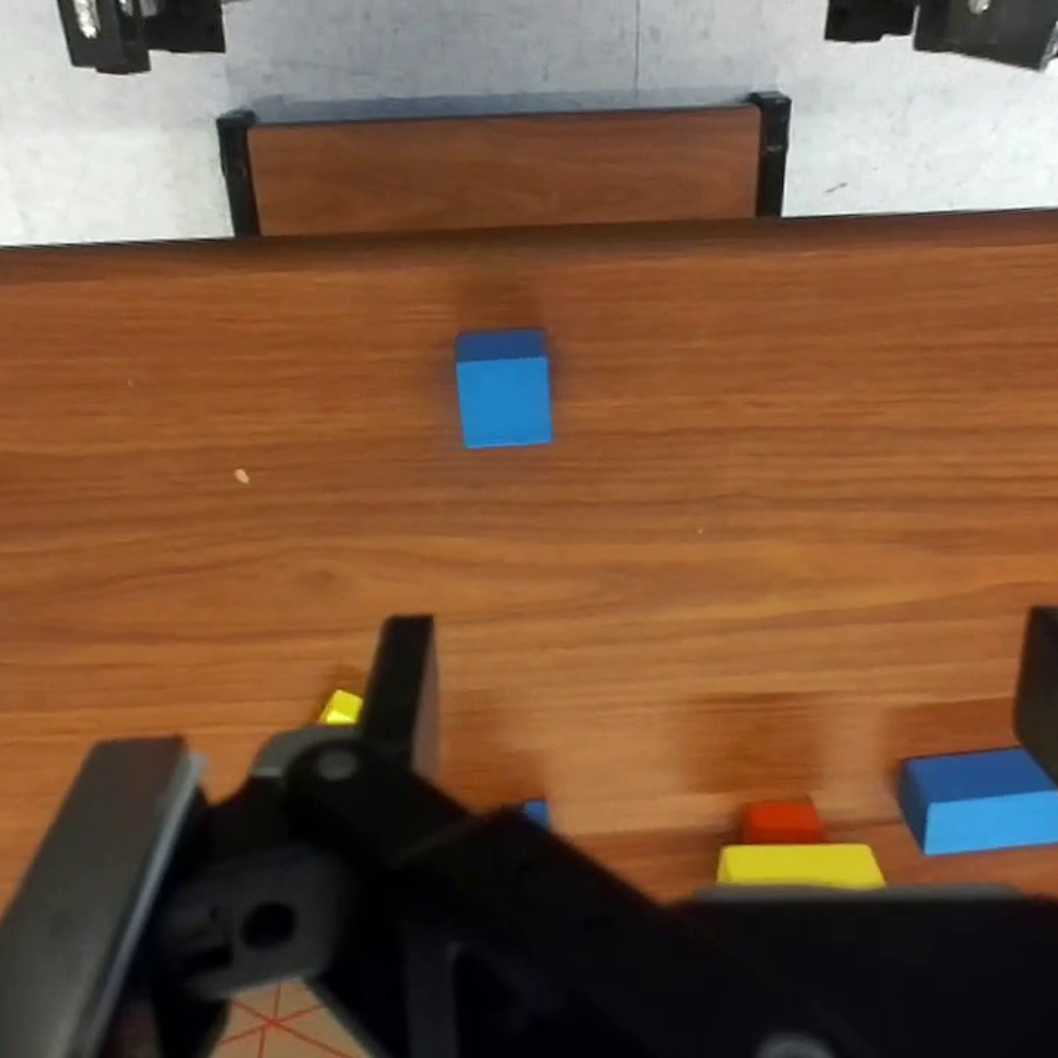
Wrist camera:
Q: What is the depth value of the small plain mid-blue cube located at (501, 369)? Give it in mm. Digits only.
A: 330
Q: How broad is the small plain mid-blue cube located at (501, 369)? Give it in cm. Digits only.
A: 2.9
